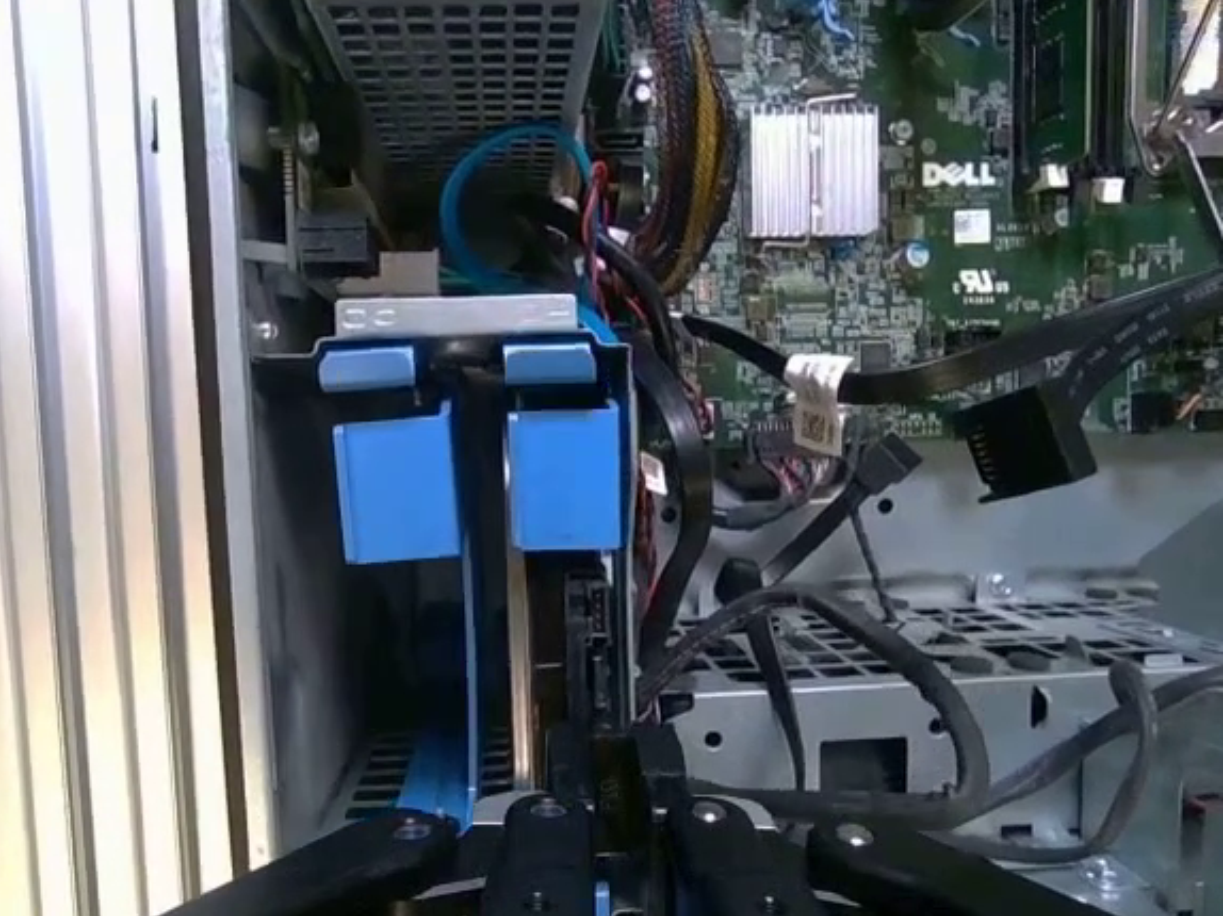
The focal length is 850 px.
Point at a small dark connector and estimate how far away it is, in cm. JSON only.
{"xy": [1025, 442], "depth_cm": 11.3}
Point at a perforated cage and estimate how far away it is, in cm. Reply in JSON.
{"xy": [448, 62], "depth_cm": 16.6}
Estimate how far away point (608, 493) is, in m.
0.156
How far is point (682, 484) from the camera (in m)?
0.191
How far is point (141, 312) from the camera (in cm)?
30.1
